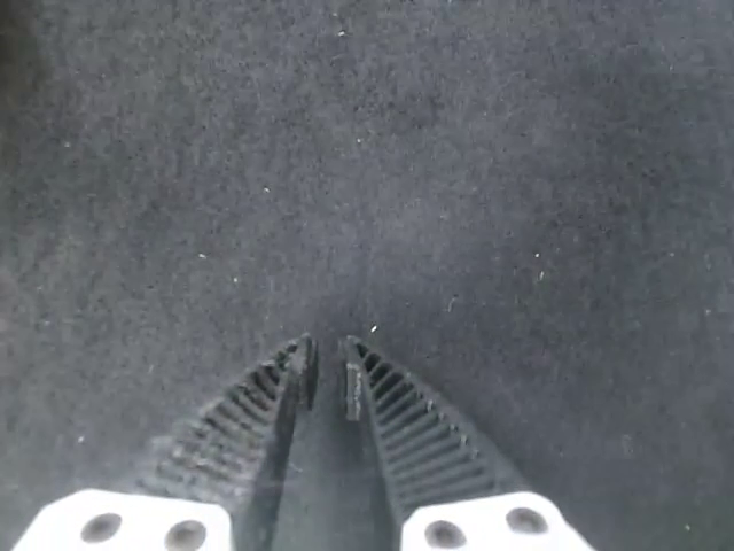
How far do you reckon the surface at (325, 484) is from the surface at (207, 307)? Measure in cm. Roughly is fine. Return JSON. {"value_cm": 5}
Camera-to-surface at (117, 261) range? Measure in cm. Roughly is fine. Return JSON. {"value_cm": 13}
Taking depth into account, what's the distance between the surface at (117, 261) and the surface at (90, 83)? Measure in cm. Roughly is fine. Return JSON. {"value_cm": 5}
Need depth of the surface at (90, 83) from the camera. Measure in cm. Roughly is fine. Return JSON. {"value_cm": 14}
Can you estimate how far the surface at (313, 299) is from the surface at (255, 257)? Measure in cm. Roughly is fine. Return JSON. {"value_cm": 2}
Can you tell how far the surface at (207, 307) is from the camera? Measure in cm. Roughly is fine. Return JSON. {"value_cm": 13}
